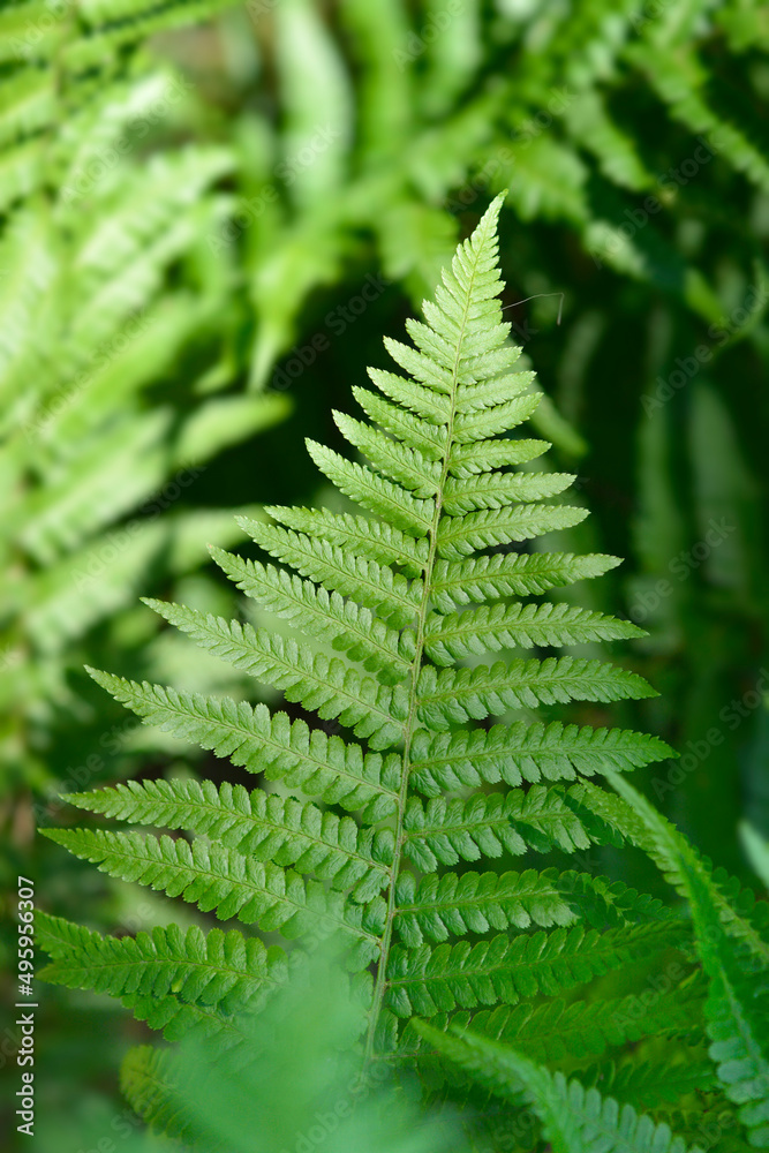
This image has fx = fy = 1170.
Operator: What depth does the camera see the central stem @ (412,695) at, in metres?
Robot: 0.516 metres
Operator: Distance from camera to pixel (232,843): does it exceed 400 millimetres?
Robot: yes
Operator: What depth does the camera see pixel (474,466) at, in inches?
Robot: 20.7 inches
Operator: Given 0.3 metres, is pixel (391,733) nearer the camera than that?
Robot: no
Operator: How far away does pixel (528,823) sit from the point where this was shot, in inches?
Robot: 19.4 inches
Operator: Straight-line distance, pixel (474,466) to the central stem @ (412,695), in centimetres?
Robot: 10.6 centimetres
